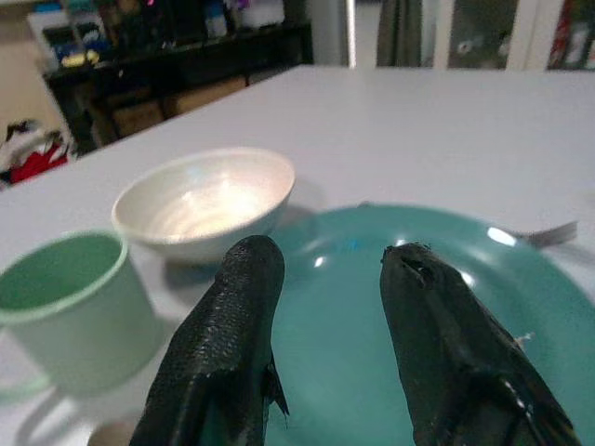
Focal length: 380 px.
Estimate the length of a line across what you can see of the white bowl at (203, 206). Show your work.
True size: about 14.4 cm
Edges: (135, 241), (291, 163)
Size in the image = sqrt((291 - 135)^2 + (241 - 163)^2) = 174 px
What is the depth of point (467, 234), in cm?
28.6
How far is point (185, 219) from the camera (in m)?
0.36
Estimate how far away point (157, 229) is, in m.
0.33
